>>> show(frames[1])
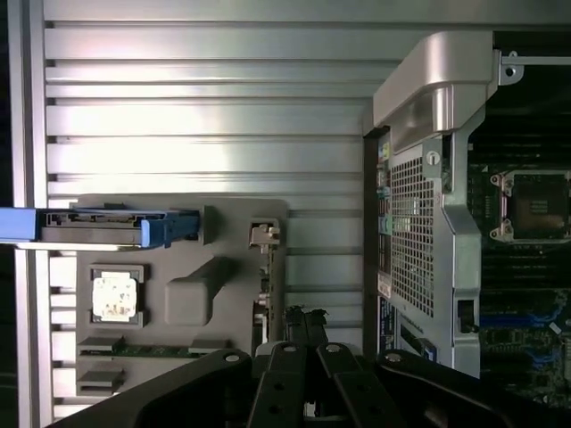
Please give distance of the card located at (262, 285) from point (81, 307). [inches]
8 inches
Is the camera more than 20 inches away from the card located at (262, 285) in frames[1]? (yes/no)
No
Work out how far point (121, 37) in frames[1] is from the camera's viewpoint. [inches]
14 inches
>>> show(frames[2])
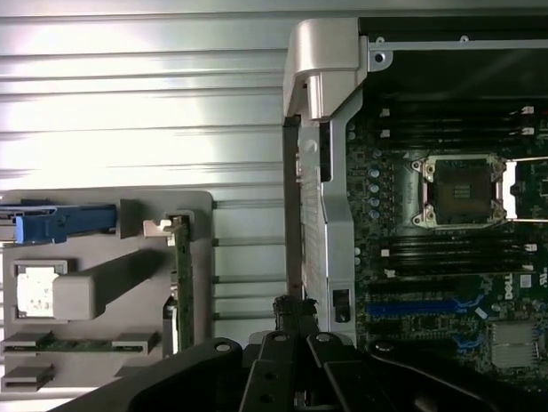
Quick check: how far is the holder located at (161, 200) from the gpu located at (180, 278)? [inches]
4 inches
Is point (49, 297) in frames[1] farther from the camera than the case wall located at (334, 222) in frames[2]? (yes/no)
Yes
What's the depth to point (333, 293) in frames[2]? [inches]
8 inches
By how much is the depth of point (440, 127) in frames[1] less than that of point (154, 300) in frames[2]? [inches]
6 inches
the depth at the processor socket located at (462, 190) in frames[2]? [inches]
14 inches
